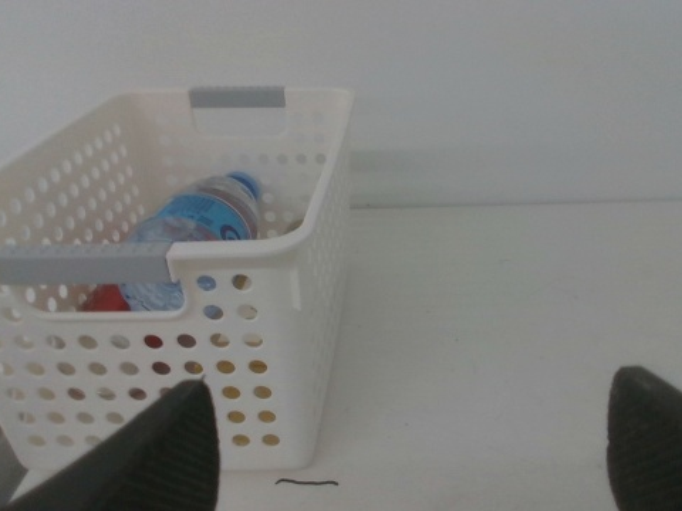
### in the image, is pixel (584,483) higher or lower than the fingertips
Pixel (584,483) is lower in the image.

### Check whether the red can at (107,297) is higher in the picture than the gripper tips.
Yes.

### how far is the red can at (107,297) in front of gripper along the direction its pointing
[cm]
The remaining forward travel before the fingers are even with the red can at (107,297) is 24.1 cm.

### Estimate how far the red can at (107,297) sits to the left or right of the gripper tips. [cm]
The left/right gap between the gripper fingers and the red can at (107,297) measures 16.9 cm to the left.

